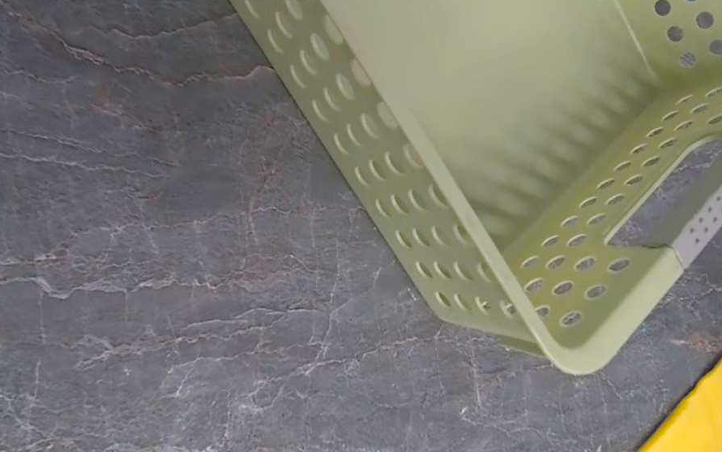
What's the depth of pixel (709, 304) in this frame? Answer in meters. 0.326 m
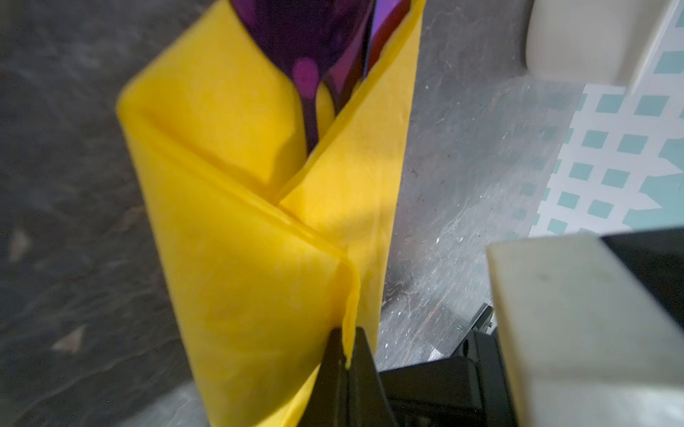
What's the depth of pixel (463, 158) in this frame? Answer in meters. 0.168 m
